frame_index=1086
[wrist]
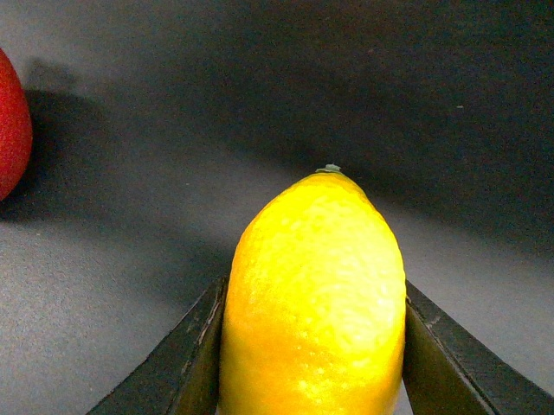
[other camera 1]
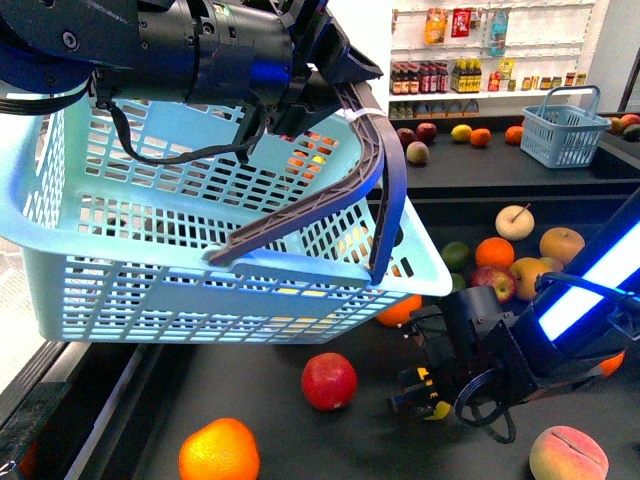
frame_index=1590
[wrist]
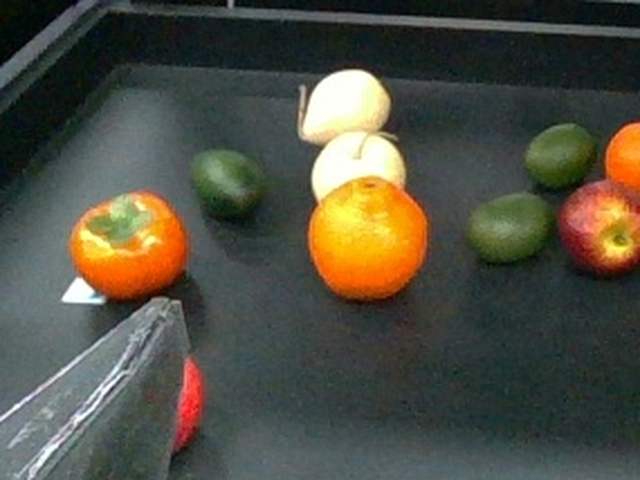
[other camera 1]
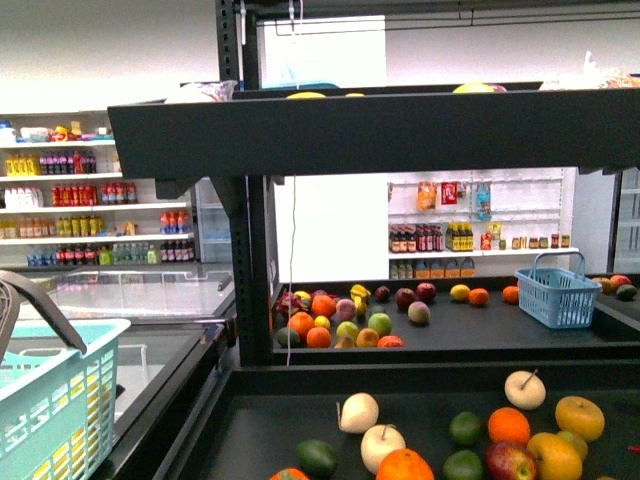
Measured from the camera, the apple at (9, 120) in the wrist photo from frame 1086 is 0.124 m away.
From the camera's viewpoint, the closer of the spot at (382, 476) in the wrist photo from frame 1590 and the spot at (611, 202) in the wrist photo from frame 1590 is the spot at (382, 476) in the wrist photo from frame 1590.
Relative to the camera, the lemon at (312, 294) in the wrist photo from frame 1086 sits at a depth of 0.072 m.
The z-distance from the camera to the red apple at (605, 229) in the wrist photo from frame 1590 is 0.731 m.
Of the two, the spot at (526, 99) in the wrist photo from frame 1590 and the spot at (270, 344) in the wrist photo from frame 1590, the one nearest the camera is the spot at (270, 344) in the wrist photo from frame 1590.
